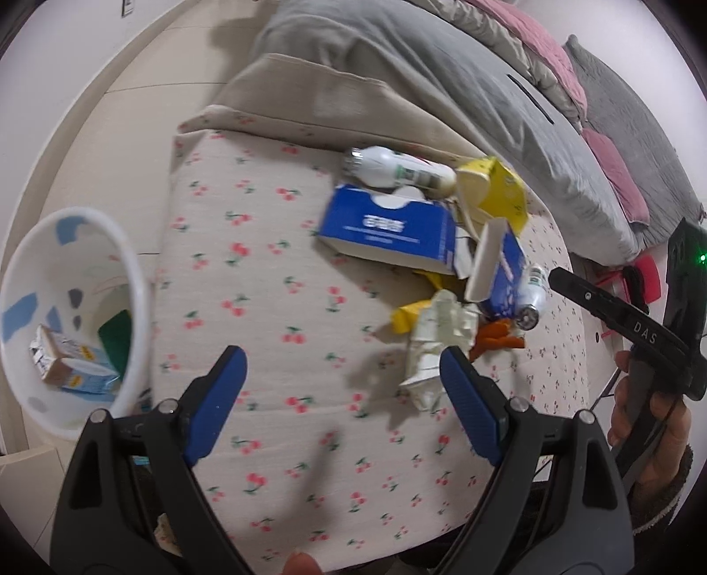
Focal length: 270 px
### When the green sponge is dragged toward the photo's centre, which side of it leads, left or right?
Right.

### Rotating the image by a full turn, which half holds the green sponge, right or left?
Left.

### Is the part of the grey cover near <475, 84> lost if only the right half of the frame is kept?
No.

